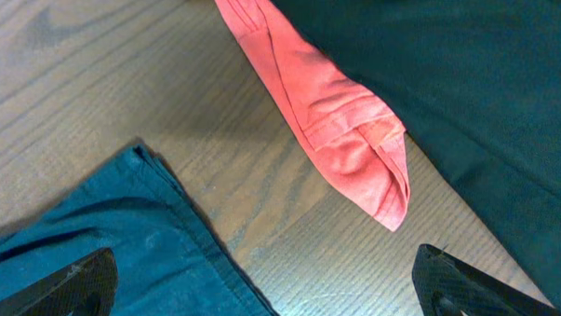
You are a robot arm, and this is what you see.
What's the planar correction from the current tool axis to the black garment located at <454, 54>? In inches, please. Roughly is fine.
6 inches right, then 2 inches up
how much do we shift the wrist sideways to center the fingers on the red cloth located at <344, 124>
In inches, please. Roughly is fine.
2 inches right
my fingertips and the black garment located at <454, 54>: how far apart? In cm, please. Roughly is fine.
23 centimetres
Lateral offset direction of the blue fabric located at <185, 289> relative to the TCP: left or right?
left
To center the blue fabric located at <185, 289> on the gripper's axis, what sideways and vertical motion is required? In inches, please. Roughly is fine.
2 inches left, then 4 inches down
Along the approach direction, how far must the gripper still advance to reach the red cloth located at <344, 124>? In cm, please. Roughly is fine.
13 centimetres
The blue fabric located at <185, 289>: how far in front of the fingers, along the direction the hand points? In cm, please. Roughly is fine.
9 centimetres
